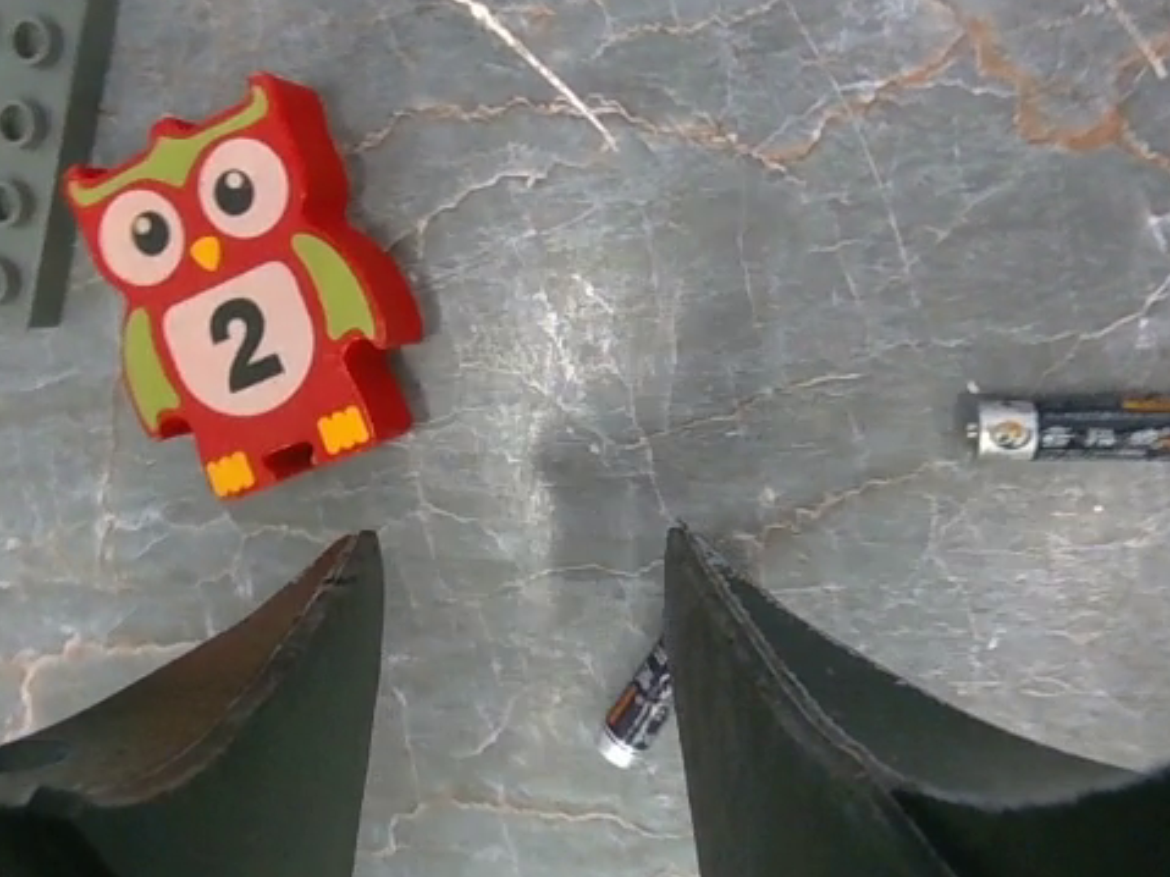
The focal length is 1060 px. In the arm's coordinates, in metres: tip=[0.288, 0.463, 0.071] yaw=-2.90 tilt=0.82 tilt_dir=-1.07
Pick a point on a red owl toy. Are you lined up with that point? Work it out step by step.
Red owl toy: pixel (240, 291)
Spot straight below the gripper: (599, 498)
Gap right in the image: about -0.062 m
Gap up in the image: about 0.040 m
Image right, in the arm's axes = (cos(yaw), sin(yaw)) = (cos(-2.90), sin(-2.90)) = (-0.971, -0.239)
Image up, in the arm's axes = (-sin(yaw), cos(yaw)) = (0.239, -0.971)
Move = gap right * image right + gap up * image up = -0.062 * (-0.971, -0.239) + 0.040 * (0.239, -0.971) = (0.070, -0.024) m
Target = tip + move = (0.288, 0.463) + (0.070, -0.024) = (0.358, 0.439) m
Distance to move = sqrt(0.070^2 + (-0.024)^2) = 0.074 m
Lined up (within 0.02 m)? 0.074 >= 0.02, so no
